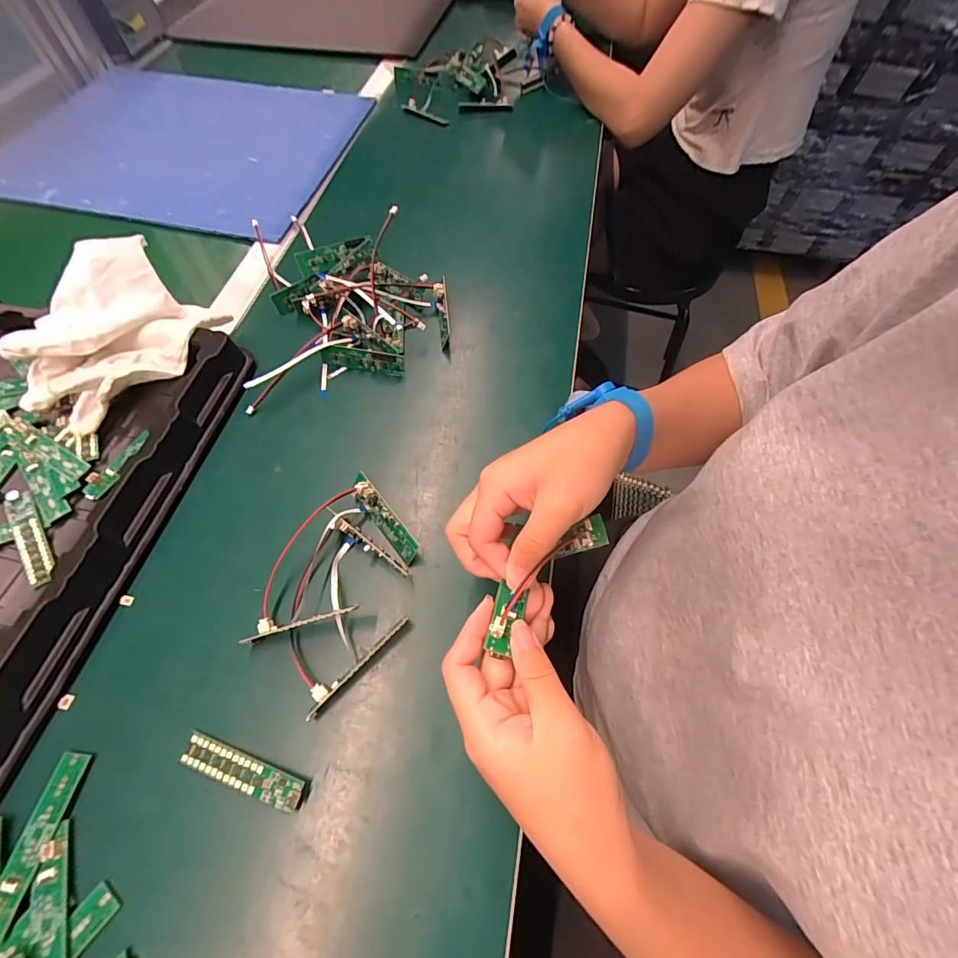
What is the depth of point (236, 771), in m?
0.262
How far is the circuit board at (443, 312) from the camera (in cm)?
44.4
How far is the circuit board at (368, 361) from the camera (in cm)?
41.5
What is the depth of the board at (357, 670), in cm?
29.5
